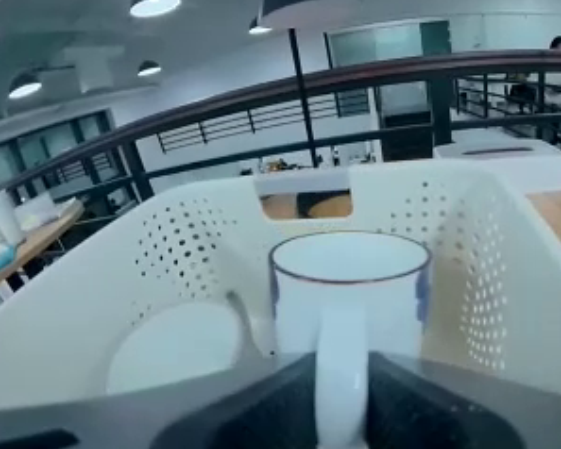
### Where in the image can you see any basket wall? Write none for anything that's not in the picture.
(558, 282)

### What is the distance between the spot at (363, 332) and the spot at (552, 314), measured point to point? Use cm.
Around 6.5 centimeters.

